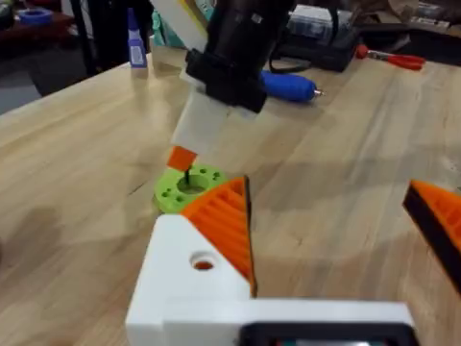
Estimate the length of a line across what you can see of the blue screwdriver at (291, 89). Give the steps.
Real span ≈ 4.5 cm
Endpoints: (290, 100), (293, 75)
Span in pixels = √((293 - 290)² + (100 - 75)²) = 25 px
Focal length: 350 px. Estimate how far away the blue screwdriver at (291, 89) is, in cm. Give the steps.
Distance = focal length × real span / span in pixels = 350 × 4.5 / 25 = 63.0 cm
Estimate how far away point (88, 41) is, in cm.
226.8
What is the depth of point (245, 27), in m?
0.260
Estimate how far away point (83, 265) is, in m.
0.346
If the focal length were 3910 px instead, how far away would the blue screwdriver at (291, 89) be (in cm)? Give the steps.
Distance = focal length × real span / span in pixels = 3910 × 4.5 / 25 = 703.8 cm
